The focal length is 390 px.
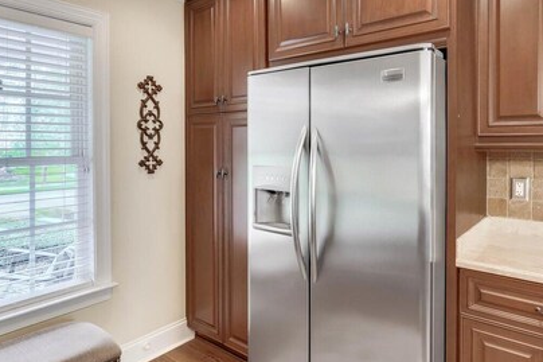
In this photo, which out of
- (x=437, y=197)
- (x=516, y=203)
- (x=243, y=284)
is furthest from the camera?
(x=243, y=284)

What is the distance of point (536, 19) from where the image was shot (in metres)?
1.63

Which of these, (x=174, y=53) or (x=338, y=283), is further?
(x=174, y=53)

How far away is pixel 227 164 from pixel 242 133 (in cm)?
23

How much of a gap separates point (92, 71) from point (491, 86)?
2139 mm

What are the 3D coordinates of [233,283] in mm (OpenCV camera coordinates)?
(-237, 636, 2511)

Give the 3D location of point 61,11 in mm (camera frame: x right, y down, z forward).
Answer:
(-1141, -926, 2099)

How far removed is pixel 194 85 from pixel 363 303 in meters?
1.79

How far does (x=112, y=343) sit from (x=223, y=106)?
1.43 metres

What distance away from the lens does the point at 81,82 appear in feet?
7.38

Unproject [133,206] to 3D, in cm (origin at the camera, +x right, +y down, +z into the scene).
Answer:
(-88, 15, 253)

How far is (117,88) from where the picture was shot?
2.38 meters

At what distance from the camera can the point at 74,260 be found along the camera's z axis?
2303 mm

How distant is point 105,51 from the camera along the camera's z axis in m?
2.30

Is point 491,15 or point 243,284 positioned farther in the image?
point 243,284

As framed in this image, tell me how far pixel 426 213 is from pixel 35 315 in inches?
79.4

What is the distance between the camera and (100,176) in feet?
7.66

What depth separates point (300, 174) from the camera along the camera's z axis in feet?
5.90

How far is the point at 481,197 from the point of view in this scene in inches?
79.7

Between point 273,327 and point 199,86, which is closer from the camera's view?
point 273,327

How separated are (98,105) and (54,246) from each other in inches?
32.6

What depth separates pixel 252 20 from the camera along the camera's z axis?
2.26m

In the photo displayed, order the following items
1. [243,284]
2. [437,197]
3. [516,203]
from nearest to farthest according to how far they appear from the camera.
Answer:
1. [437,197]
2. [516,203]
3. [243,284]
